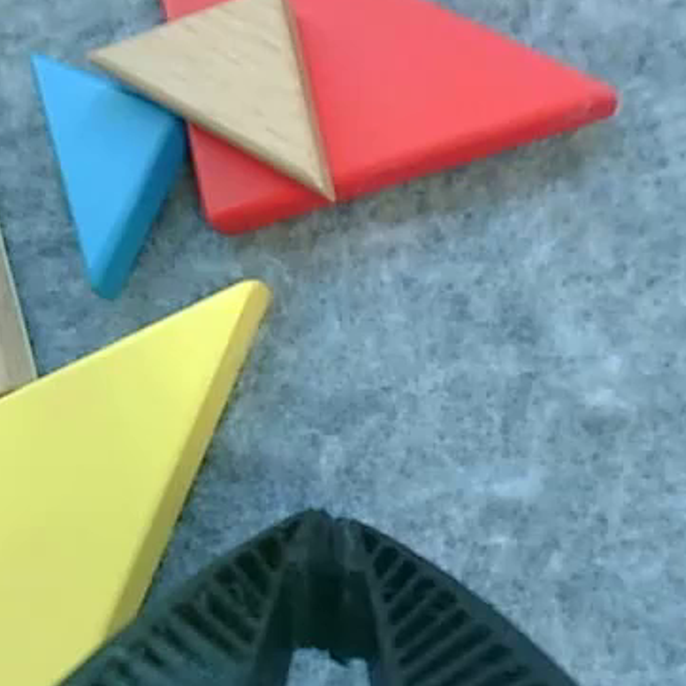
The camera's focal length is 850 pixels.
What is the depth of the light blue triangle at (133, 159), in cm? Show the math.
Real size ≈ 2.2 cm
Opposite edges: (62, 178), (185, 146)
Apparent size = √((185 − 62)² + (178 − 146)²) = 127 px
Distance = focal length × real size ÷ apparent size = 850 × 2.2 ÷ 127 = 14.7 cm
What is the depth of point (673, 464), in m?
0.132
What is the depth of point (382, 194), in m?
0.148
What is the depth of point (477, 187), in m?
0.145
